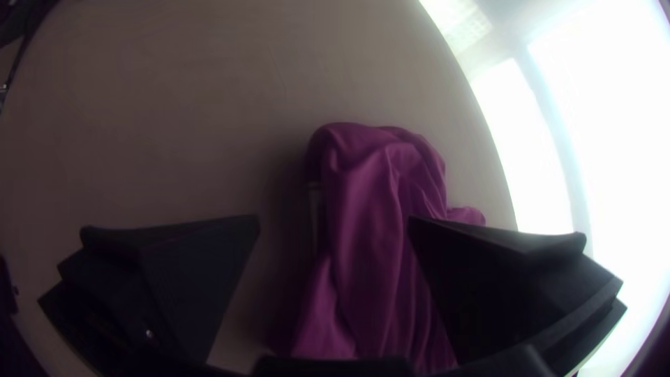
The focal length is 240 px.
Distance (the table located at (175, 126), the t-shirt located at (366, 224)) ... 14 cm
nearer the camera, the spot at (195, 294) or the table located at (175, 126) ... the spot at (195, 294)
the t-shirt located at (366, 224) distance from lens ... 15 cm
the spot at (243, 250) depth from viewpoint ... 9 cm
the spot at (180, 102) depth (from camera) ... 14 cm
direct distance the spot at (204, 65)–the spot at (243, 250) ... 15 cm
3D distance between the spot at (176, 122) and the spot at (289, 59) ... 12 cm
